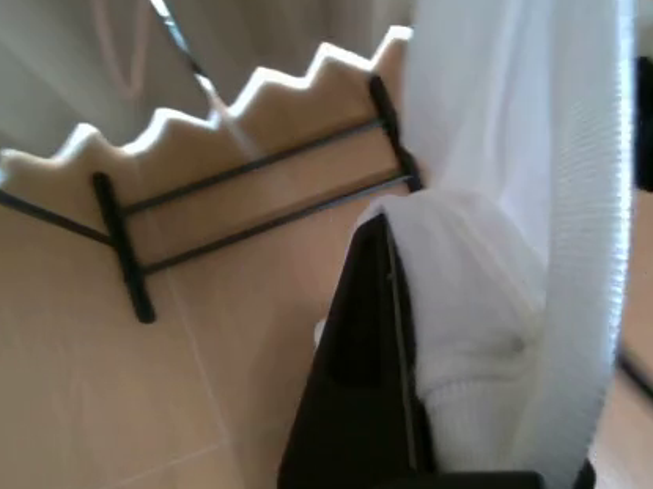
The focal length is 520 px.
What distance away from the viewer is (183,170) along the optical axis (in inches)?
53.51

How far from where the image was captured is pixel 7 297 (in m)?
1.323

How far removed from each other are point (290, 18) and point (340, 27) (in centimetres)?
20.7

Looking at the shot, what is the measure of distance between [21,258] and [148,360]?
0.413 metres

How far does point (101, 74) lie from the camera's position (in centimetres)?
106.9

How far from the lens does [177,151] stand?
1368mm

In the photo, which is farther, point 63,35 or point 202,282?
point 202,282

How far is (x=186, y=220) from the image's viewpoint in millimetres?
1334

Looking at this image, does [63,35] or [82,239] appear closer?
[63,35]

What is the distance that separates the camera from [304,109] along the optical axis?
1378 millimetres

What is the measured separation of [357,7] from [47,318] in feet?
3.426

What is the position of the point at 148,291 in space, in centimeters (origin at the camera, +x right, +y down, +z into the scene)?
(-43.5, 11.6, 131.0)

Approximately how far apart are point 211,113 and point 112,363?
26.08 inches

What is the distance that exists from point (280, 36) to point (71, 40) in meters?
0.423

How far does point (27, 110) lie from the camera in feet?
3.657

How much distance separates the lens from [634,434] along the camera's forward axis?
1.208 m

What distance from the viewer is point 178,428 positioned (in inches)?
49.33

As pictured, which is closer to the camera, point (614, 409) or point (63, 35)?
point (63, 35)

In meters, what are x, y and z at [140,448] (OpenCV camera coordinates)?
(-0.437, 0.484, 1.249)

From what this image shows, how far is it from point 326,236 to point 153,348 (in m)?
0.502

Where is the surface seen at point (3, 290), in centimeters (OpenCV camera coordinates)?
(-78.9, 11.2, 132.7)
